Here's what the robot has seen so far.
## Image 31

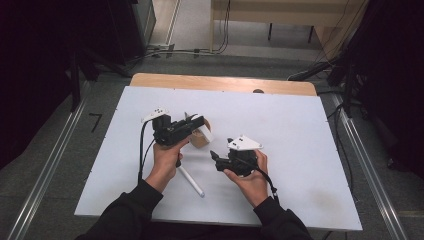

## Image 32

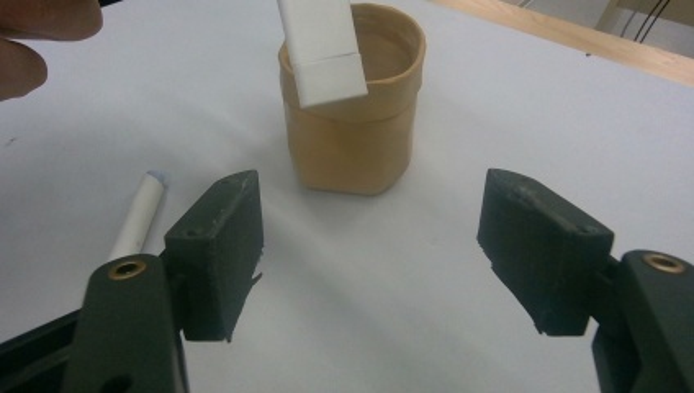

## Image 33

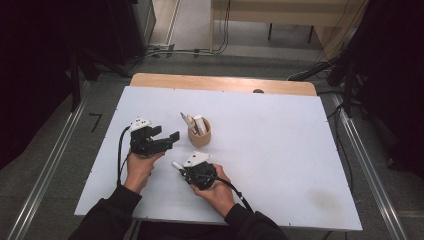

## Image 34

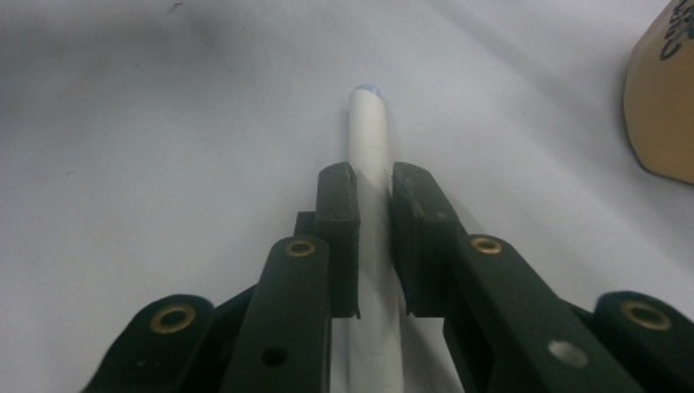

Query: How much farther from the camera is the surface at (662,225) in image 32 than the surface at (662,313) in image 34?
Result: 14 cm
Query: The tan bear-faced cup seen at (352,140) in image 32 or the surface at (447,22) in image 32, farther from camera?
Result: the surface at (447,22) in image 32
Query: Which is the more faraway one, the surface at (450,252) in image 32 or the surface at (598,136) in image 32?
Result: the surface at (598,136) in image 32
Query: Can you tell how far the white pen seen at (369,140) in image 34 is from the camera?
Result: 10 cm
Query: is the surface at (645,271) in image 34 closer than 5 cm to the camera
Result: no
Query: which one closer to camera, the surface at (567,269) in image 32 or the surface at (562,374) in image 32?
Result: the surface at (567,269) in image 32
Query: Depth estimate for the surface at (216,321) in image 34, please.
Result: 6 cm
